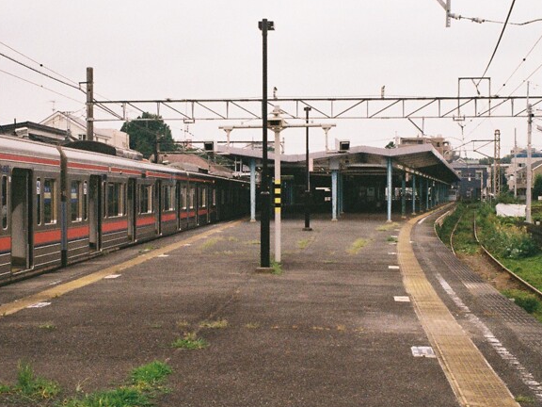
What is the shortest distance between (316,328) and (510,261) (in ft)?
50.6

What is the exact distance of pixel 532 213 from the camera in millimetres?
55179

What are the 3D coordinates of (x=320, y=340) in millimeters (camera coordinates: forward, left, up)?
(8506, -590, -1639)

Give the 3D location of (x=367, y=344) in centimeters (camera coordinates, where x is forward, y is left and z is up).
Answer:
(836, -113, -165)

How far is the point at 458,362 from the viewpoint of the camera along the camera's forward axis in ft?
24.8

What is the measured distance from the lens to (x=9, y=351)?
763 centimetres

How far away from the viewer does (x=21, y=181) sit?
13.3 m

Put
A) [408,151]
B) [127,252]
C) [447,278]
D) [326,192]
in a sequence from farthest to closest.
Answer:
[326,192] > [408,151] > [127,252] > [447,278]

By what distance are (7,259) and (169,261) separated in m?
4.94

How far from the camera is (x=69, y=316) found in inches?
386

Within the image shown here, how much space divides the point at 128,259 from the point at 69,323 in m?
8.22

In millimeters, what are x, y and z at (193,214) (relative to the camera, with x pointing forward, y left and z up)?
(30631, 3348, -472)

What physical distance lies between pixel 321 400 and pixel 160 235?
1905 cm

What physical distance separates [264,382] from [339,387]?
689 mm

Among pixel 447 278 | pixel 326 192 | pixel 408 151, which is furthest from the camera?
pixel 326 192

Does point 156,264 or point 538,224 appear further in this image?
point 538,224

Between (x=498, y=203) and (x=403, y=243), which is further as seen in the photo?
(x=498, y=203)

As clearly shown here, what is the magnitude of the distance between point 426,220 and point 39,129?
25.5 metres

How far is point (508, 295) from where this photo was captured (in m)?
13.5

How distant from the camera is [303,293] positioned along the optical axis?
12.4m

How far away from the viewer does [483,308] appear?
11.4 metres

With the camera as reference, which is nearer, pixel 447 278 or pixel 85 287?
pixel 85 287

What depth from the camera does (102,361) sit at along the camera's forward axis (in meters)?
7.29
